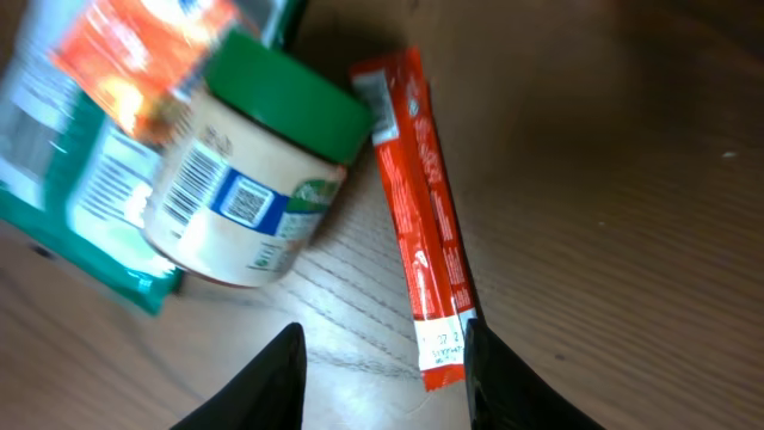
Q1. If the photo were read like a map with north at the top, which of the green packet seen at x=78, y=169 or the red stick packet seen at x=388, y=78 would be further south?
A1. the green packet

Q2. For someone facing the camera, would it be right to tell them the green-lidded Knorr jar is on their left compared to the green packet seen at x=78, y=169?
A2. yes

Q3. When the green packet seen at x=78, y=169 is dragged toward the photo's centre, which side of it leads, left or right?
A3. right

